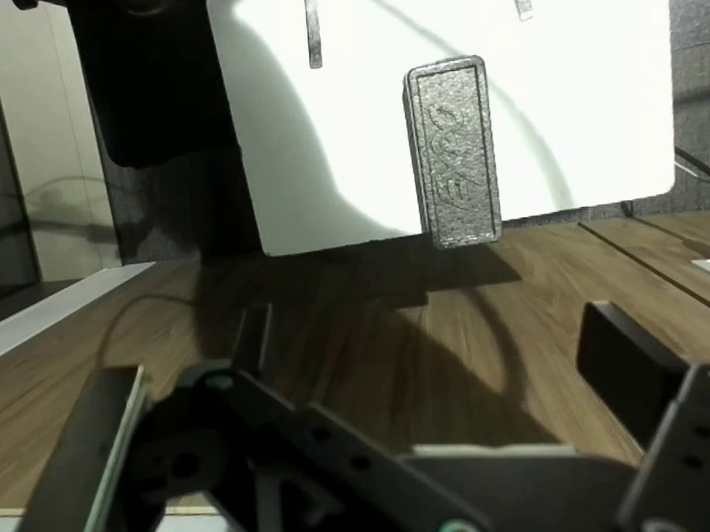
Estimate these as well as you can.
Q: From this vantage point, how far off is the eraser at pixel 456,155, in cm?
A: It's roughly 41.1 centimetres from the lens.
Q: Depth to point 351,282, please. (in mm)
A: Its depth is about 923 millimetres.
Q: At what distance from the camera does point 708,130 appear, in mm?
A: Its depth is about 1070 millimetres.
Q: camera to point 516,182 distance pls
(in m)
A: The depth is 0.411 metres.
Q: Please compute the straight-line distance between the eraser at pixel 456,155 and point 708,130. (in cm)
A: It's about 88.8 centimetres.
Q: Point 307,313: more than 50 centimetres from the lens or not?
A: yes
